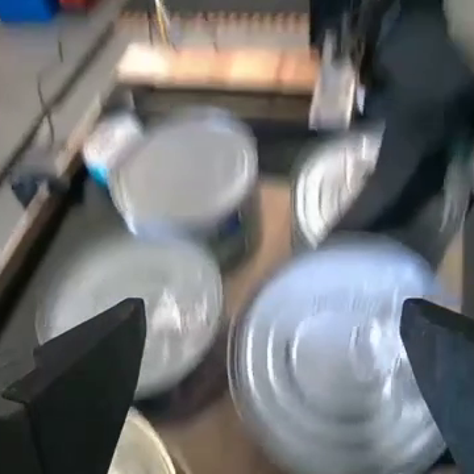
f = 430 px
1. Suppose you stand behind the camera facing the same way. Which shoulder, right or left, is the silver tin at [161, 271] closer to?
left
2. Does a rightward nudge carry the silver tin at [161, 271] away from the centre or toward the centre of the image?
toward the centre
